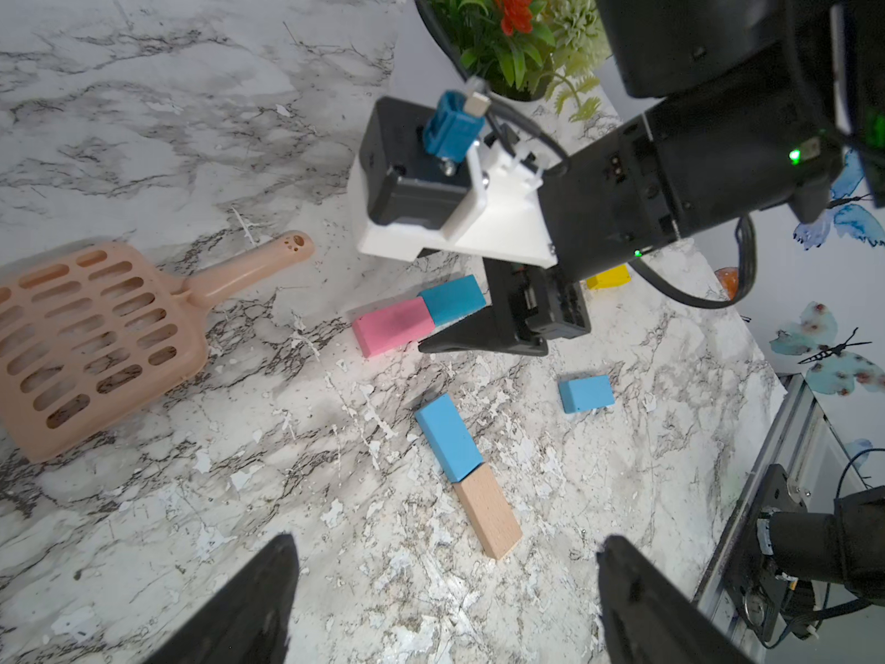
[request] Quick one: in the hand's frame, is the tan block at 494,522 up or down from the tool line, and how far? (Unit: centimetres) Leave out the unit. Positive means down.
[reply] 15.4
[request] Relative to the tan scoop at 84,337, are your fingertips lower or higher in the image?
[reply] lower
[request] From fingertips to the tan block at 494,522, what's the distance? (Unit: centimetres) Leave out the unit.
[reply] 20.4
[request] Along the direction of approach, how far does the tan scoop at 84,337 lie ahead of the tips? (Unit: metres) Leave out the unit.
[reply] 0.117
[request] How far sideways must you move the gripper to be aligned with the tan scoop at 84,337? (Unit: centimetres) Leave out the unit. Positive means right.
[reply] -19.4
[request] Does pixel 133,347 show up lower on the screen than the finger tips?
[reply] no
